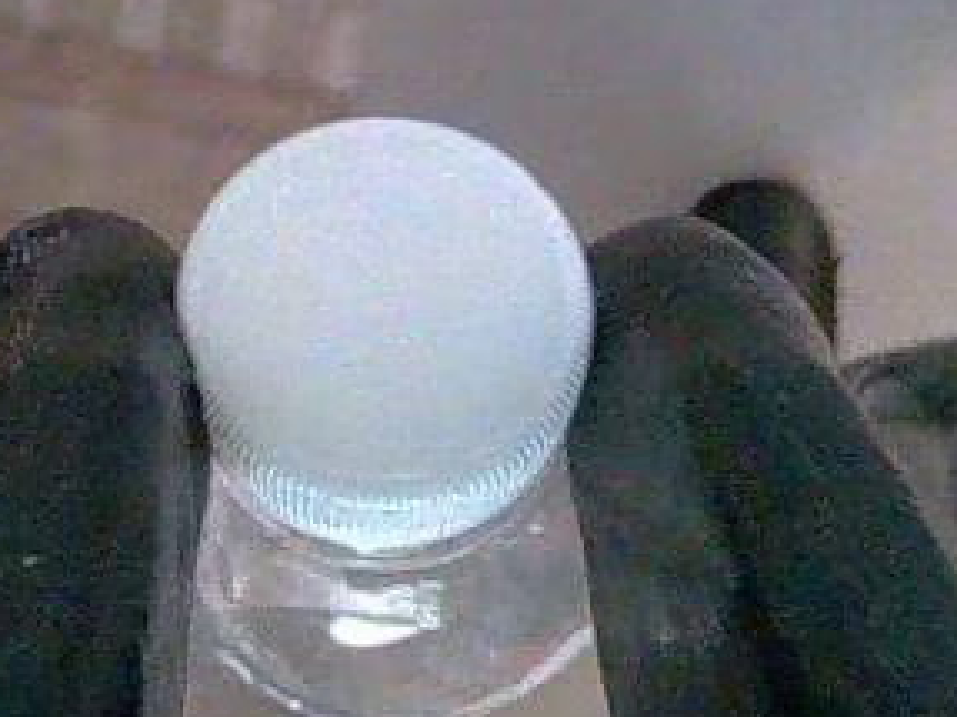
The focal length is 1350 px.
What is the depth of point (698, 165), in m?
0.611
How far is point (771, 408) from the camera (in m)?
0.071
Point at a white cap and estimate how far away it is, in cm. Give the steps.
Position in the image: (385, 281)
Edges: (342, 125), (446, 539)
Apparent span = √((446 − 342)² + (539 − 125)²) = 427 px
Actual span ≈ 2.9 cm
Distance = focal length × actual span / apparent span = 1350 × 2.9 / 427 = 9.2 cm
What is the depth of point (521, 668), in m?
0.110
